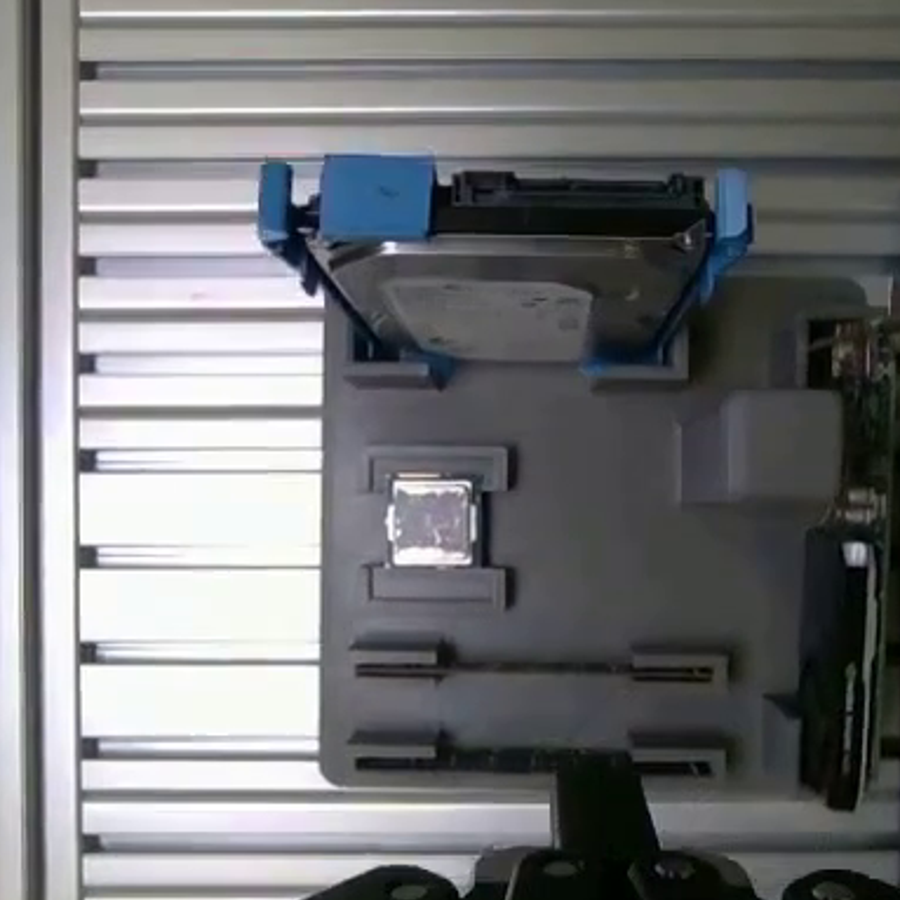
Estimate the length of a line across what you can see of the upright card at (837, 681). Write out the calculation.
Physical size ≈ 9.3 cm
Opposite edges: (833, 807), (844, 522)
Apparent size = √((844 − 833)² + (807 − 522)²) = 285 px
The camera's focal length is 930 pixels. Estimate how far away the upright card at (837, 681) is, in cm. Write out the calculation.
Distance = focal length × physical size / apparent size = 930 × 9.3 / 285 = 30.3 cm
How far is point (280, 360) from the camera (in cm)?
37.4
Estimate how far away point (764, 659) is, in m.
0.37
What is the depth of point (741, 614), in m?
0.37
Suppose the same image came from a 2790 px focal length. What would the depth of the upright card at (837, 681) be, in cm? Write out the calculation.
Distance = focal length × physical size / apparent size = 2790 × 9.3 / 285 = 91.0 cm
